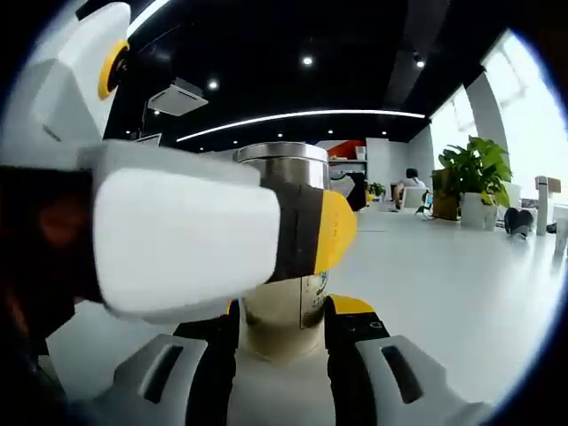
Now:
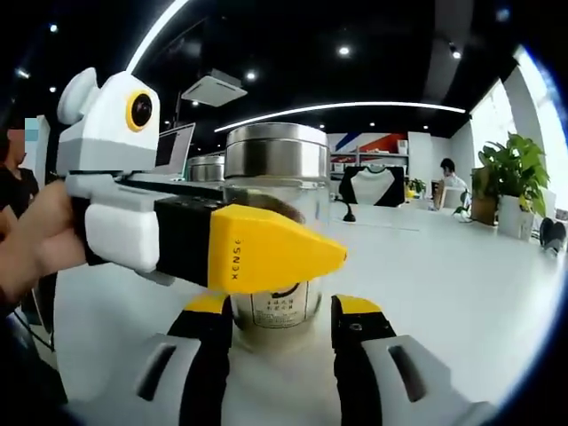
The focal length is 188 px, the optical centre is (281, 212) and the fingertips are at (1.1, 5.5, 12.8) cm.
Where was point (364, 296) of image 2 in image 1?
[356, 297]
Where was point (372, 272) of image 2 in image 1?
[353, 272]
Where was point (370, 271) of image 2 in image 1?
[351, 271]
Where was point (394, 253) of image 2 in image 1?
[368, 253]
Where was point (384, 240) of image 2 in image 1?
[358, 243]
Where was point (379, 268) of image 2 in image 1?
[359, 267]
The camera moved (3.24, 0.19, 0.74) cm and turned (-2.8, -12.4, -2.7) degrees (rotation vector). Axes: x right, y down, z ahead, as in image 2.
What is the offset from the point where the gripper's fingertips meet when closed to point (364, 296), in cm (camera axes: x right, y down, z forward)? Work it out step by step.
In image 1: (356, 297)
Lens distortion: noticeable, but triangulation still works here
With the camera's turn undone = (356, 297) rotated by (2.8, 12.4, 2.7) degrees = (401, 300)
Disparity in x = 401 - 364 = 37 px
Pixels from centre = 401 - 281 = 120 px
Depth = (focal length × move right - pixels from centre × move ahead) / disparity = (188 × 3.24 - 120 × 0.74) / 37 = (609.12 - 88.8) / 37 = 520.32 / 37 = 14.1 cm
Right of the camera ≈ 7.3 cm
Down from the camera ≈ 7.4 cm
Offset = (right, down, depth) - fingertips = (7.3, 7.4, 14.1) - (1.1, 5.5, 12.8) = (6.2, 1.9, 1.3) cm
Is that point where the fingertips would close? no
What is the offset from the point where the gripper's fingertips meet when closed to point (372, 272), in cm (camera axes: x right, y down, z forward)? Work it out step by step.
In image 1: (353, 272)
Lens distortion: too large to triangulate
Estimated depth ≈ 19.6 cm
Right of the camera ≈ 10.8 cm
Down from the camera ≈ 7.2 cm
Offset = (right, down, depth) - fingertips = (10.8, 7.2, 19.6) - (1.1, 5.5, 12.8) = (9.7, 1.7, 6.8) cm
Is that point where the fingertips would close? no
